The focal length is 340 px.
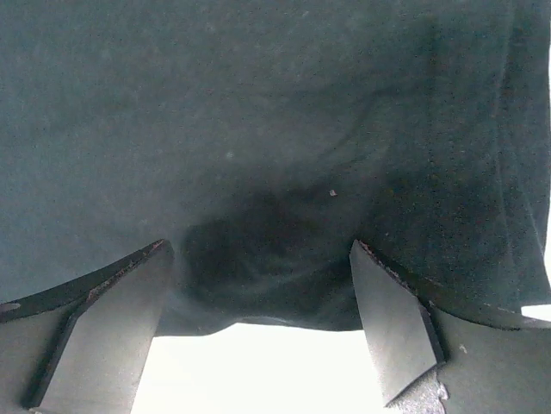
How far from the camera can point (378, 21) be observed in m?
0.11

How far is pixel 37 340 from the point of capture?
0.214 ft

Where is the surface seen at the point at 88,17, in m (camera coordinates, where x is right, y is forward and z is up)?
(-0.074, 0.131, 0.076)

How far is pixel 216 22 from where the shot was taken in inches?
4.84

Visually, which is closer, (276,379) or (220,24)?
(220,24)

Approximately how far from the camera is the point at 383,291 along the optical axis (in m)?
0.11

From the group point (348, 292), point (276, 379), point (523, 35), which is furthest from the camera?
point (276, 379)

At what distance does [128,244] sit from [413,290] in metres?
0.13

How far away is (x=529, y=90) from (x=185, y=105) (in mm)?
124

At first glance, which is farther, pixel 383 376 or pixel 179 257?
pixel 179 257

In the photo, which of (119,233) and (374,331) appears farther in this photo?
(119,233)

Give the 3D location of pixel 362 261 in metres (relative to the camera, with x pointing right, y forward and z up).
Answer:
(0.034, 0.133, -0.019)

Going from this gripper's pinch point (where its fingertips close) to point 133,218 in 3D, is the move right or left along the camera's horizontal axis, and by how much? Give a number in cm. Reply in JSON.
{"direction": "left", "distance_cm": 6.1}

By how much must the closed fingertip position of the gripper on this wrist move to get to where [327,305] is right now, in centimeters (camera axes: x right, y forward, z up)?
(3.0, 0.6, -2.7)

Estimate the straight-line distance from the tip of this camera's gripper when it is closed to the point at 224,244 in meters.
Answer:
0.02

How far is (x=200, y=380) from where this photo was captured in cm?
20.5

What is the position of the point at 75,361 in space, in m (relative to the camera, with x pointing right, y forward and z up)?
(-0.047, 0.078, -0.035)

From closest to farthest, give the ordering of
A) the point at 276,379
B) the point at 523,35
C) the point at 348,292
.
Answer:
1. the point at 523,35
2. the point at 348,292
3. the point at 276,379

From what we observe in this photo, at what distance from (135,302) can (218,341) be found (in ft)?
0.29

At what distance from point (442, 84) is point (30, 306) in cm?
13.8

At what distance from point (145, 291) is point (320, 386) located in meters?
0.12

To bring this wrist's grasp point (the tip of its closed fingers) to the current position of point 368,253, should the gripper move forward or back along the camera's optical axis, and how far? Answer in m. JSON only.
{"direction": "back", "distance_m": 0.022}

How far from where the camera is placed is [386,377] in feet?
0.34

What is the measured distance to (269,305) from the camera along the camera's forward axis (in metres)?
0.16

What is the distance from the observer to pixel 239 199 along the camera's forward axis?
0.15 m

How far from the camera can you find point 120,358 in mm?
101
